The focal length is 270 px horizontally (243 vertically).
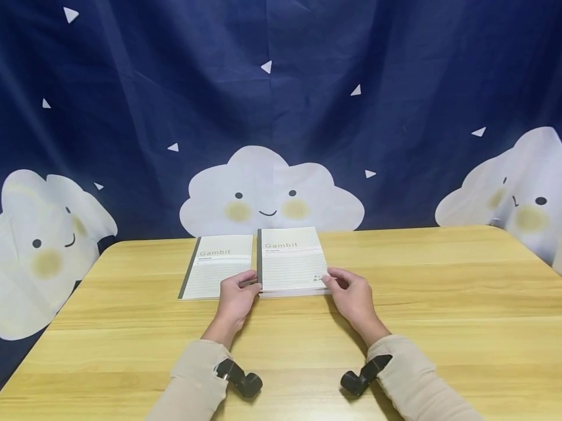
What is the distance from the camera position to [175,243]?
2.267 ft

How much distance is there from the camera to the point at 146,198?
25.59 inches

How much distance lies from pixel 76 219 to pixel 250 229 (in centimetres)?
41.8

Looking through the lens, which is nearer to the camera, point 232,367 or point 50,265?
point 232,367

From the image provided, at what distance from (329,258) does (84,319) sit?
0.50 m

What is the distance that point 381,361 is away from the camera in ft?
1.26

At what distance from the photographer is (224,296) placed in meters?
0.46

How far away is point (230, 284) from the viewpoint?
1.596 feet

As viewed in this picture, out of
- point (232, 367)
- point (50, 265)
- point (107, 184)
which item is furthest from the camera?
point (107, 184)

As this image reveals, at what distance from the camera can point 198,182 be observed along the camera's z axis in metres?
0.63

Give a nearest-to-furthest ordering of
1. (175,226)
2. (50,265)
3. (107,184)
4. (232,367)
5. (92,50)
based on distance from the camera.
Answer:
1. (232,367)
2. (92,50)
3. (50,265)
4. (107,184)
5. (175,226)

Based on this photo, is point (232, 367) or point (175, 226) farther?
point (175, 226)

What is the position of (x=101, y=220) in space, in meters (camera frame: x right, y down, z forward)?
(-0.481, 0.029, 0.708)

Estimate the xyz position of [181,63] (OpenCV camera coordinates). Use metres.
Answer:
(-0.179, -0.292, 0.480)

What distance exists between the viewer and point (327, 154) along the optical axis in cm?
60.6

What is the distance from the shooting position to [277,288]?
0.54 m

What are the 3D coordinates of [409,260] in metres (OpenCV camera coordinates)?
(0.271, 0.117, 0.601)

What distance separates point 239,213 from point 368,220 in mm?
322

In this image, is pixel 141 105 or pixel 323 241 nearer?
pixel 141 105

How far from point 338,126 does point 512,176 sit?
43.4 cm

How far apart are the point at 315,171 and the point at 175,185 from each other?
32.8 centimetres

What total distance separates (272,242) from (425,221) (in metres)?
0.39

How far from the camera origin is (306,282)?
54.6 cm
